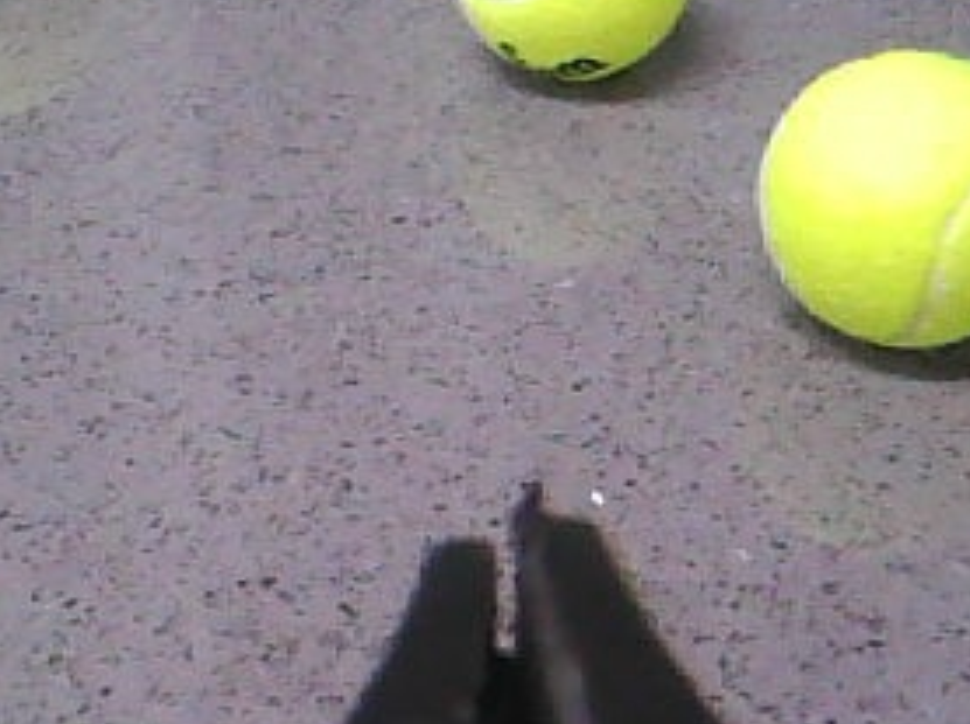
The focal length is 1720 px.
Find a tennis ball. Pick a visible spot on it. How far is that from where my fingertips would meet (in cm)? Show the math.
Where the fingertips would meet: at (530, 659), depth ≈ 11.7 cm
Tennis ball: at (912, 173), depth ≈ 36.1 cm
Ahead = object depth - fingertip depth = 36.1 - 11.7 = 24.4 cm
Right of the fingertips ≈ 8.6 cm
Down from the fingertips ≈ -3.5 cm
Distance = √(ahead² + right² + down²) = √(24.4² + 8.6² + (-3.5)²) = 26.1 cm
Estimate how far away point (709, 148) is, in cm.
46.6
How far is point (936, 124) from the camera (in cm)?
36.4
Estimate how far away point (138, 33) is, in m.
0.516
